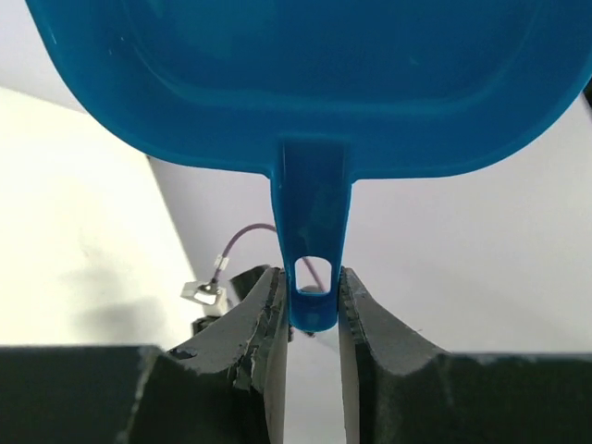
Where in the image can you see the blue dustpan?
(319, 55)

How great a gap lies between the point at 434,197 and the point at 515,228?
0.147m

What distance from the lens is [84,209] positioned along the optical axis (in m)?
0.733

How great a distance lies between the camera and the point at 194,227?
96.6 cm

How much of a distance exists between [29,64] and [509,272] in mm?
895

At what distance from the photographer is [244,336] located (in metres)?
0.082

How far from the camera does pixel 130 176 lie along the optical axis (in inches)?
36.04

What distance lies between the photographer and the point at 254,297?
0.106 meters

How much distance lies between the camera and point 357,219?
2.466 feet

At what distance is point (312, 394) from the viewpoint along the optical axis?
841mm

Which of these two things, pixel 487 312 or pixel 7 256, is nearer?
pixel 7 256

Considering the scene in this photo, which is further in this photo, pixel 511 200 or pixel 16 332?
pixel 511 200

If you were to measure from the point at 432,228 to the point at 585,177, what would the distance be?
26.2 cm

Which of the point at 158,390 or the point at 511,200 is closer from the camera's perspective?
the point at 158,390

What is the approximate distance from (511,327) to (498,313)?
1.25 inches

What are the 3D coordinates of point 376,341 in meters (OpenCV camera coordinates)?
(0.016, 0.024, 0.077)

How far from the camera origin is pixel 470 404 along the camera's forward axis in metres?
0.029

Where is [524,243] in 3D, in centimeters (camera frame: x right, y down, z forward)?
(39.3, 3.8, 65.8)
